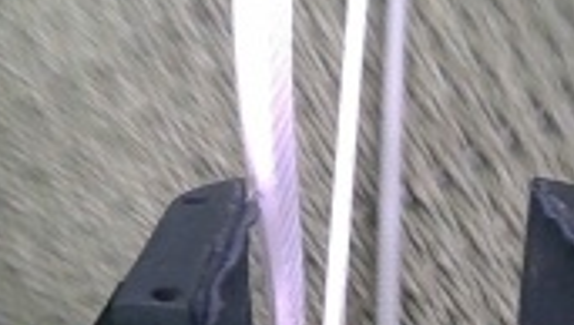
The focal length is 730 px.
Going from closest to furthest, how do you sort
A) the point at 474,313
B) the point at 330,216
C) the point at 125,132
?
the point at 474,313 < the point at 330,216 < the point at 125,132

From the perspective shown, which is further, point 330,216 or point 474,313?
point 330,216

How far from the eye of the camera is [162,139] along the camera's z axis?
0.241 meters

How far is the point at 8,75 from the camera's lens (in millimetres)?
260

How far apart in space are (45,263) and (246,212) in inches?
5.58

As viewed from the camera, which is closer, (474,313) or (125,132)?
(474,313)

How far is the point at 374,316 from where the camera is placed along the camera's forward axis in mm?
207

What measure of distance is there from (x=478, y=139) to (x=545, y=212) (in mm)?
129

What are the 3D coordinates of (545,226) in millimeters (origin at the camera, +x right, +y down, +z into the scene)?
(36, 9, 99)

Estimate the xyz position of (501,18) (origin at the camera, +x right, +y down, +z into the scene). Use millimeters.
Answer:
(72, -48, 243)

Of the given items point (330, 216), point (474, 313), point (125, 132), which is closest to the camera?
point (474, 313)

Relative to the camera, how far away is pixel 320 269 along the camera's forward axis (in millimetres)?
216

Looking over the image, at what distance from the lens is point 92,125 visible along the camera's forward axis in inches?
9.72

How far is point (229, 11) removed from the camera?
26.0 cm

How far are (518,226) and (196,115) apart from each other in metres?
0.108

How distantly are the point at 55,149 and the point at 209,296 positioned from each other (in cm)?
17.7

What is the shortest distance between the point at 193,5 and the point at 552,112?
127 mm

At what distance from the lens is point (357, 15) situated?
25.3 cm

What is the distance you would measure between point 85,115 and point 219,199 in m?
0.154

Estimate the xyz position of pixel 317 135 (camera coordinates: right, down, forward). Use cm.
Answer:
(1.0, -0.8, 23.4)

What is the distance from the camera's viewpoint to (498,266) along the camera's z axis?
0.207m

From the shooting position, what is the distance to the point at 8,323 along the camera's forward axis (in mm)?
220
